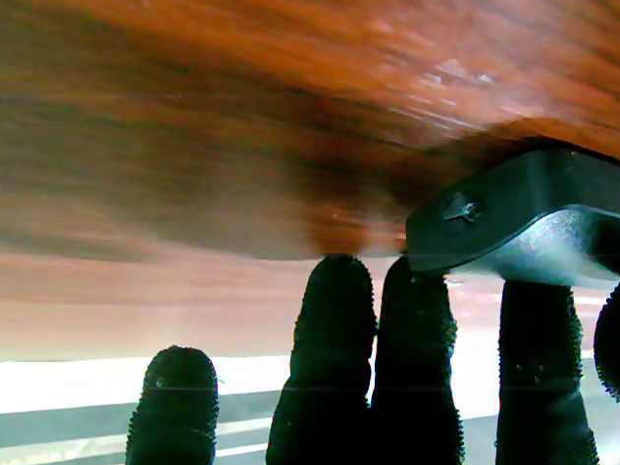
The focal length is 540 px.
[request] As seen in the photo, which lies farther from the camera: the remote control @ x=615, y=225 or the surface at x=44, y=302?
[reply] Depth comparison of the remote control @ x=615, y=225 and the surface at x=44, y=302: the farther is the surface at x=44, y=302.
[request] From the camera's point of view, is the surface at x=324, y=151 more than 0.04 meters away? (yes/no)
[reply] yes
